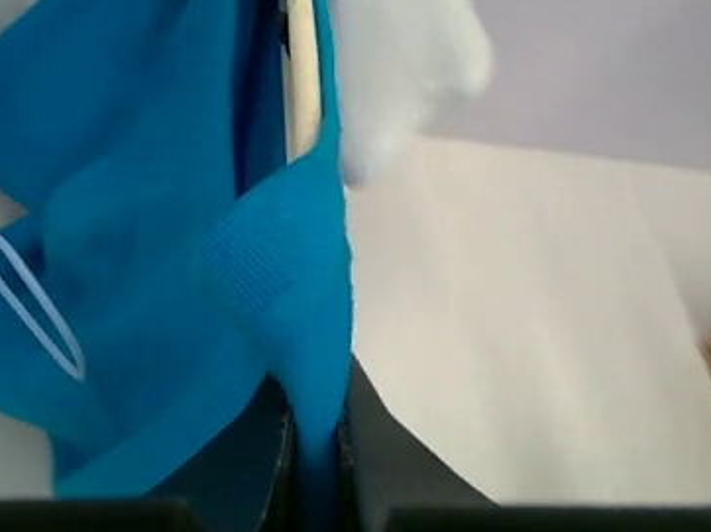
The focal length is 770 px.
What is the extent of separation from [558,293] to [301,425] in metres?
0.703

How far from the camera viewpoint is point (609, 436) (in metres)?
0.689

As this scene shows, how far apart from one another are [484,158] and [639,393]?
0.303 m

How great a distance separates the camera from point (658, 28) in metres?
0.771

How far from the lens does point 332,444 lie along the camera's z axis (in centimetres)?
9.8

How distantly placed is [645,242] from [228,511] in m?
0.855

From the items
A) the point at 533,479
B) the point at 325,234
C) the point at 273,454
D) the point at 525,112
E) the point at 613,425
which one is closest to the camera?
the point at 273,454

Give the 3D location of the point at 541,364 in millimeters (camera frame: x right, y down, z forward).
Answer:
(171, 91, 714)

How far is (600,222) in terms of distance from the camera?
2.804ft

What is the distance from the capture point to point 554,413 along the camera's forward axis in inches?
26.99

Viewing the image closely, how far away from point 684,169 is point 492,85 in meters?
0.317

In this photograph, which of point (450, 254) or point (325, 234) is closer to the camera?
point (325, 234)

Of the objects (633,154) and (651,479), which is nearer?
(651,479)

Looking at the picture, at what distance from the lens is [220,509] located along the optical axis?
7.4 cm

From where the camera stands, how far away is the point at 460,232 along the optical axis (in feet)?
2.571

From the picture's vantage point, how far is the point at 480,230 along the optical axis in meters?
0.794

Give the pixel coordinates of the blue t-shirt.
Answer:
[130, 185]

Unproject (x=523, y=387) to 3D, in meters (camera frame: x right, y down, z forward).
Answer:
(0.151, 0.110, 0.693)
